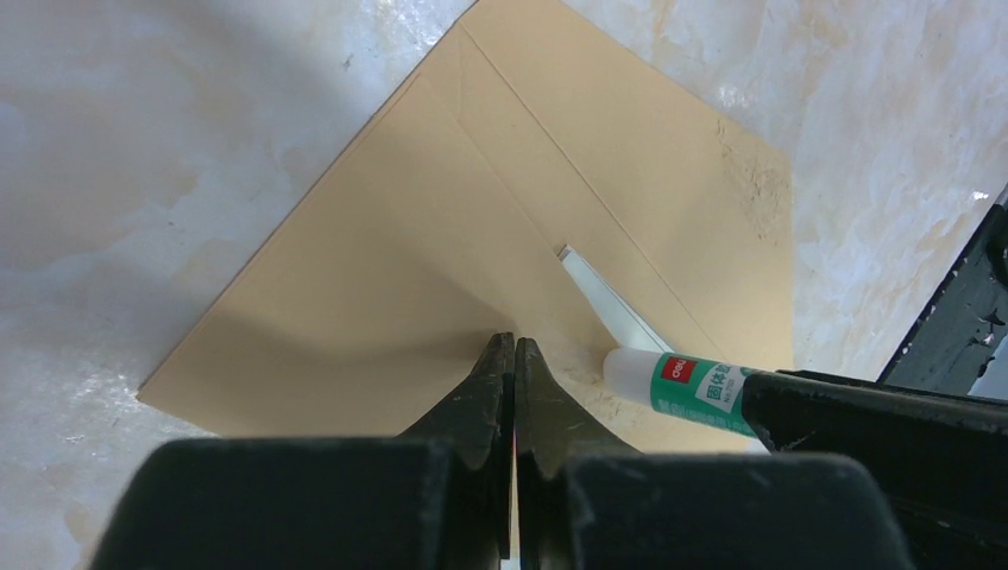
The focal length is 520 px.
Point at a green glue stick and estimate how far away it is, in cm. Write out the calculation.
Location: (687, 386)
Edge pixels: (675, 416), (688, 357)
Apparent size = sqrt((688 - 675)^2 + (416 - 357)^2) = 60 px
Actual size ≈ 1.8 cm
Distance from the camera = focal length * actual size / apparent size = 520 * 1.8 / 60 = 15.6 cm
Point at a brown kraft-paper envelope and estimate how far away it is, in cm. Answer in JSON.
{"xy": [536, 147], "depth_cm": 13.8}
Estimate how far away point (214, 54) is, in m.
0.099
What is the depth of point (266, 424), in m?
0.126
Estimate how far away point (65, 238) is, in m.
0.096
